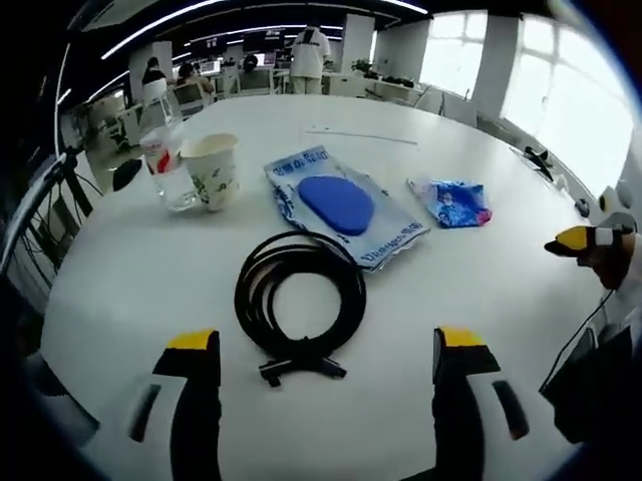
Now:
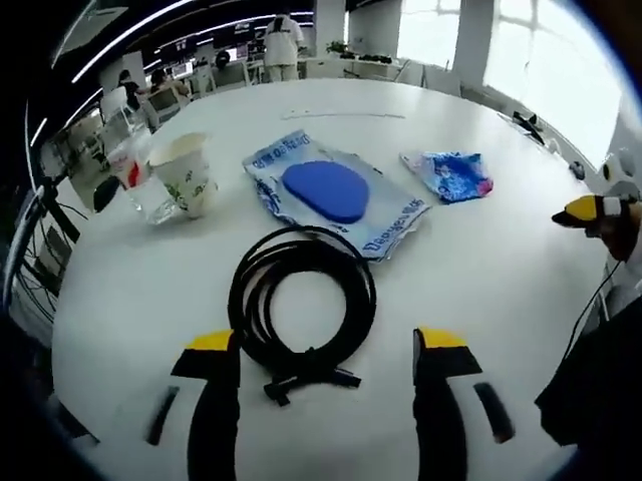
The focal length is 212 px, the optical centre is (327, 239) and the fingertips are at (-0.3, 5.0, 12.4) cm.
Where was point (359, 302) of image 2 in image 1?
[352, 304]
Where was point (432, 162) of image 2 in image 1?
[436, 190]
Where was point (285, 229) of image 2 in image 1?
[295, 233]
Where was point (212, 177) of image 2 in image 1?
[235, 177]
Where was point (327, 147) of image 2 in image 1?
[343, 165]
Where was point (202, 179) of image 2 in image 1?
[227, 177]
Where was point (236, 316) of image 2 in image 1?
[242, 302]
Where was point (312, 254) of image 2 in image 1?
[315, 258]
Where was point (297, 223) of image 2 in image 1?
[306, 229]
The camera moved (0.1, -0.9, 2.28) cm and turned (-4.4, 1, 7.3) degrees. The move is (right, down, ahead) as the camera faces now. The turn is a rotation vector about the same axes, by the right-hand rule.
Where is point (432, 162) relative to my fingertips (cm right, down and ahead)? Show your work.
Match in image 1: (436, 190)
Lens distortion: too large to triangulate
Depth ≈ 22.4 cm
Right of the camera ≈ 12.9 cm
Down from the camera ≈ -9.3 cm
Offset = (right, down, depth) - fingertips = (12.9, -9.3, 22.4) - (-0.3, 5.0, 12.4) = (13.2, -14.3, 10.0) cm
Between the fingers? no
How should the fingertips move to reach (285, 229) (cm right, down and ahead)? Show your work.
Match in image 1: (295, 233)
Lens distortion: small
With the camera's turn undone = (295, 233) rotated by (4.4, -1, -7.3) degrees = (290, 221)
Disparity in y = 221 - 229 = -8 px, too small to triangulate
Depth ≈ 19.0 cm
Right of the camera = (x - centre x) * depth / focal length = (285 - 327) * 19.0 / 212 = -3.8 cm
Down from the camera = (y - centre y) * depth / focal length = (229 - 239) * 19.0 / 212 = -0.9 cm
Offset = (right, down, depth) - fingertips = (-3.8, -0.9, 19.0) - (-0.3, 5.0, 12.4) = (-3.5, -5.9, 6.6) cm
Between the fingers? no
